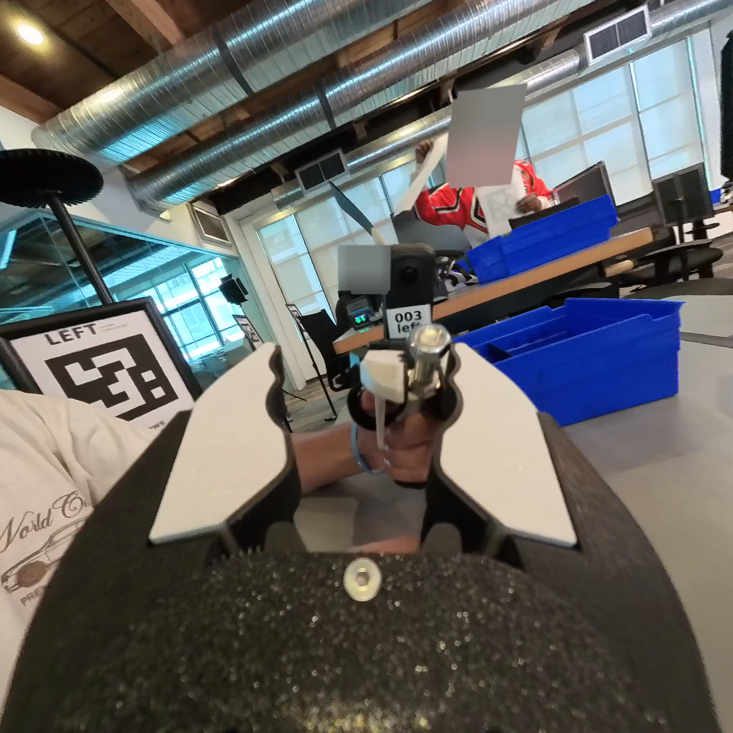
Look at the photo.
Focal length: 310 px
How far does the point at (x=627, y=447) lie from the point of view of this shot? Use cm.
29

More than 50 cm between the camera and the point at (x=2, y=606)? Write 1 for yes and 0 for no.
0

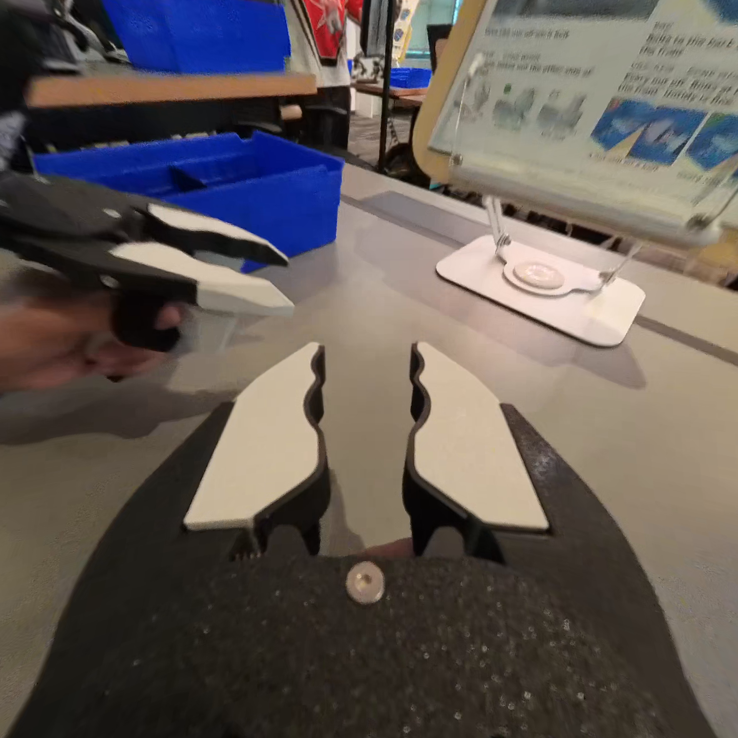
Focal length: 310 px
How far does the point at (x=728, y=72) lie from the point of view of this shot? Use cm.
21

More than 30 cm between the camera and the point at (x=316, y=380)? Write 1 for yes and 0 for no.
0

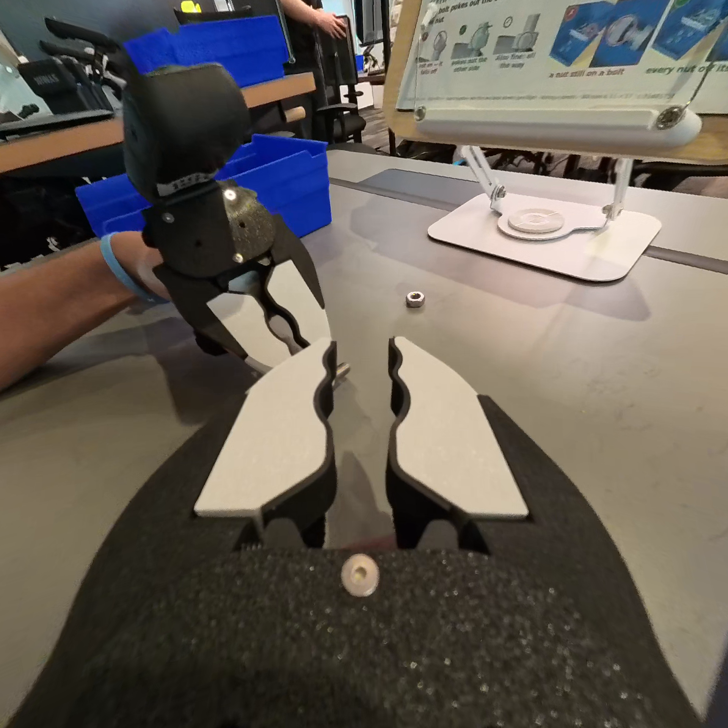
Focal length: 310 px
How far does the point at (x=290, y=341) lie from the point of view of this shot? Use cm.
29

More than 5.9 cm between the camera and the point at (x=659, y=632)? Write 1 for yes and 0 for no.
1

